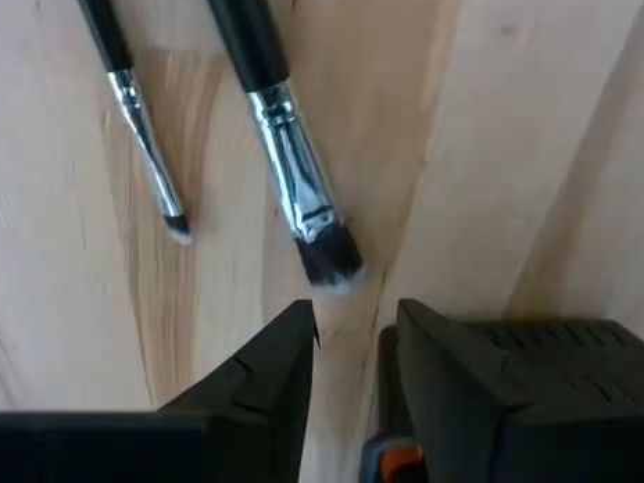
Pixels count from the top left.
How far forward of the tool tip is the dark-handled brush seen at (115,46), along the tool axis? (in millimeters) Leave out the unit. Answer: 16
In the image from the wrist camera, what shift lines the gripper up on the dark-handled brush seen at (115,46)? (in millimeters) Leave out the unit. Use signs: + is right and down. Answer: -57, -62
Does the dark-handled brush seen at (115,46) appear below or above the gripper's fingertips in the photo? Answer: above
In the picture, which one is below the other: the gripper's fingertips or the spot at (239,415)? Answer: the spot at (239,415)
